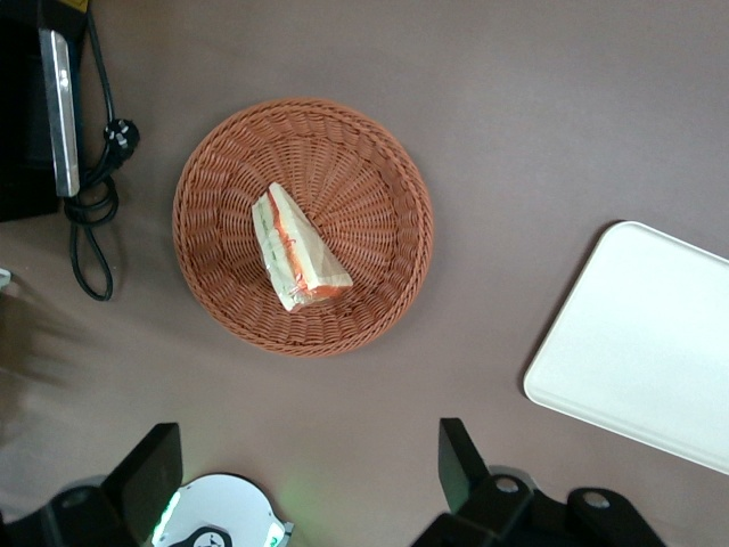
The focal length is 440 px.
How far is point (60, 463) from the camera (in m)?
0.655
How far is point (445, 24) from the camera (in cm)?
48.2
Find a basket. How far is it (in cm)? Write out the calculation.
Pixel: (376, 172)
Edge pixels: (172, 227), (433, 227)
Size in the image = 433 - 172 = 261 px
Real size: about 29.1 cm
Depth = focal length * real size / size in the image = 440 * 29.1 / 261 = 49.1 cm
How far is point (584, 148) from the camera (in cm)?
51.4
